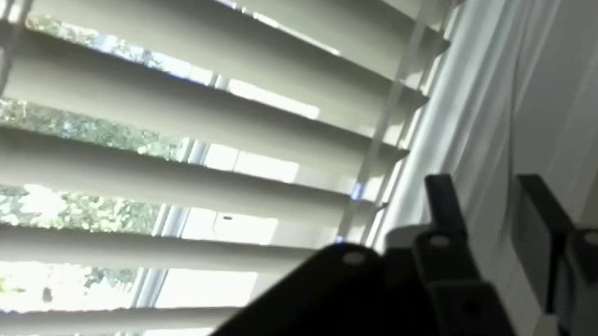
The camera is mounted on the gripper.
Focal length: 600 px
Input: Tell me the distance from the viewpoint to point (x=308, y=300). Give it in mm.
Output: 108
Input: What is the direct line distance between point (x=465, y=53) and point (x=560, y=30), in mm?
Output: 40
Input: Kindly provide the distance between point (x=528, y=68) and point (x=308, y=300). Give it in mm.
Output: 144
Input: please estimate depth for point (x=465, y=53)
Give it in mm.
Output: 209
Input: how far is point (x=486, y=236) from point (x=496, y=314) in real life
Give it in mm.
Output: 139
